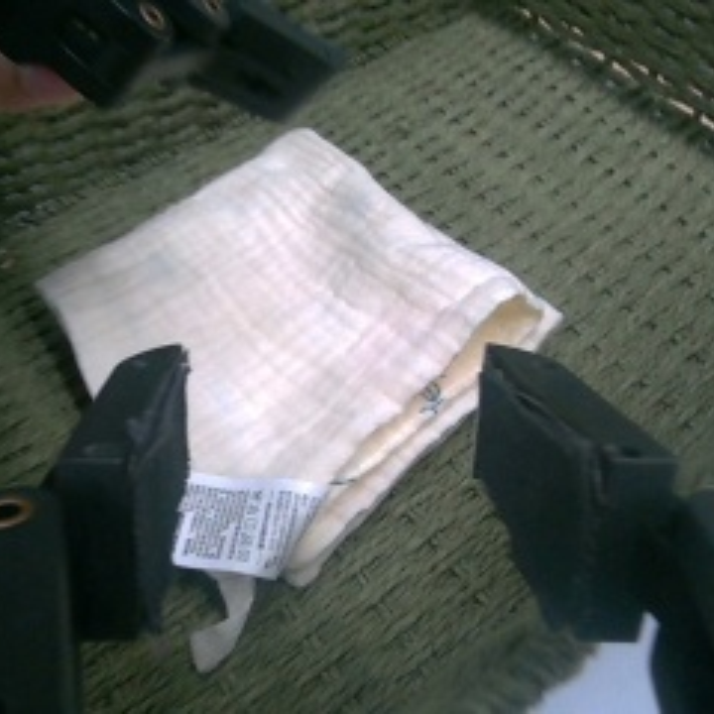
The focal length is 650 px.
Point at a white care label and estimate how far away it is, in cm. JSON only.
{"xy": [245, 525], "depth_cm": 19.3}
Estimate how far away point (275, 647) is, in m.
0.196
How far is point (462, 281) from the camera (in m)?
0.220
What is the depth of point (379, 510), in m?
0.217
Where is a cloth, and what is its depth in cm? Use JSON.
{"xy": [290, 319], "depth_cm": 23.9}
